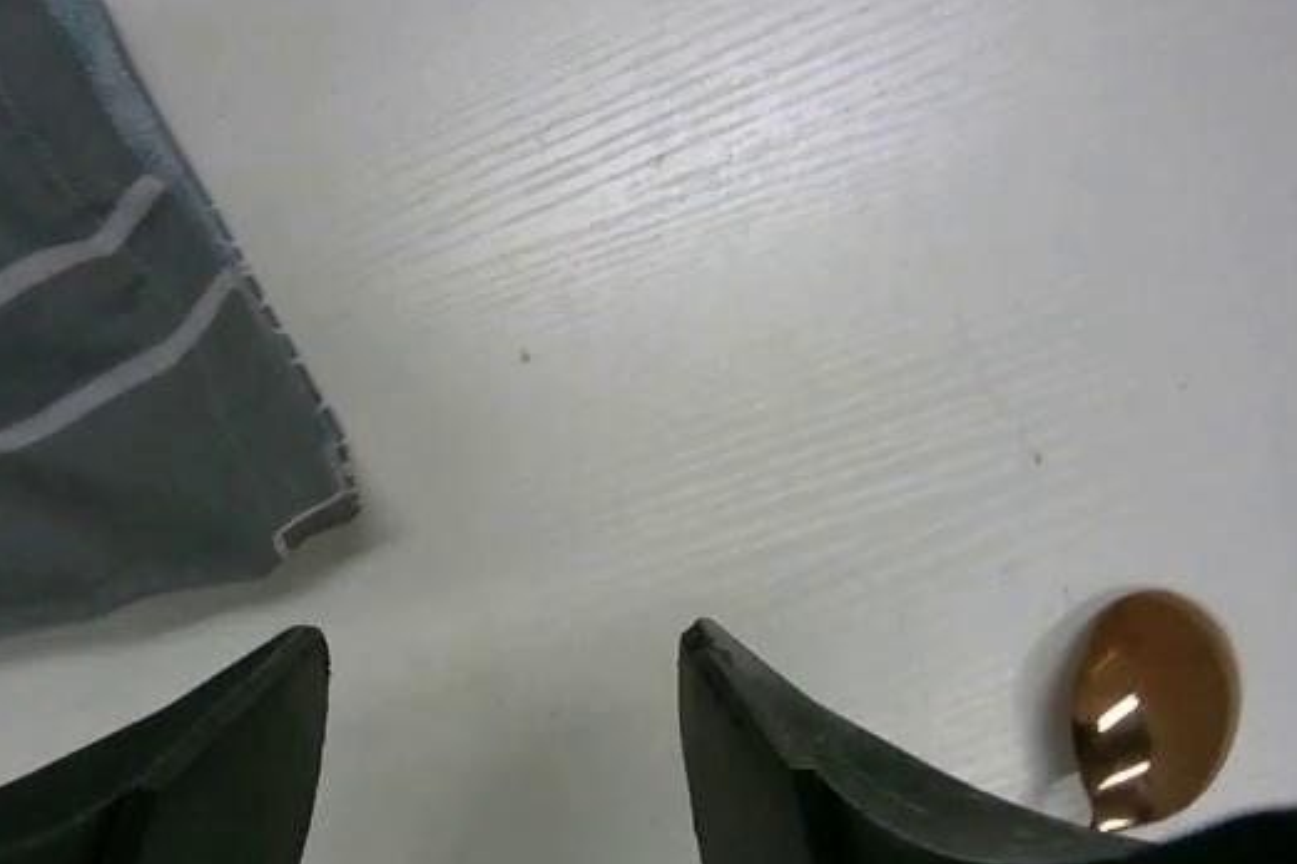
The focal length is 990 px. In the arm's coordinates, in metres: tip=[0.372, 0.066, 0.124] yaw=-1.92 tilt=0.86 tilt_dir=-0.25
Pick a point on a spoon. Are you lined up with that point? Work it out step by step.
Spoon: pixel (1158, 668)
Where the gripper would land if lowered straight down: (557, 589)
Gap right in the image ~ 0.142 m
Gap up in the image ~ -0.020 m
Image right, in the arm's axes = (cos(yaw), sin(yaw)) = (cos(-1.92), sin(-1.92)) = (-0.342, -0.940)
Image up, in the arm's axes = (-sin(yaw), cos(yaw)) = (0.940, -0.342)
Move = gap right * image right + gap up * image up = 0.142 * (-0.342, -0.940) + (-0.020) * (0.940, -0.342) = (-0.067, -0.127) m
New position = tip + move = (0.372, 0.066) + (-0.067, -0.127) = (0.305, -0.061) m
Length of the move = sqrt((-0.067)**2 + (-0.127)**2) = 0.144 m
Lined up (within 0.02 m)? 0.144 >= 0.02, so no
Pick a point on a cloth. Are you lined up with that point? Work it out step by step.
Cloth: pixel (28, 407)
Where the gripper would land if lowered straight down: (557, 589)
Gap right in the image ~ -0.132 m
Gap up in the image ~ 0.047 m
Image right, in the arm's axes = (cos(yaw), sin(yaw)) = (cos(-1.92), sin(-1.92)) = (-0.342, -0.940)
Image up, in the arm's axes = (-sin(yaw), cos(yaw)) = (0.940, -0.342)
Move = gap right * image right + gap up * image up = -0.132 * (-0.342, -0.940) + 0.047 * (0.940, -0.342) = (0.089, 0.108) m
New position = tip + move = (0.372, 0.066) + (0.089, 0.108) = (0.461, 0.174) m
Length of the move = sqrt(0.089**2 + 0.108**2) = 0.140 m
Lined up (within 0.02 m)? 0.140 >= 0.02, so no
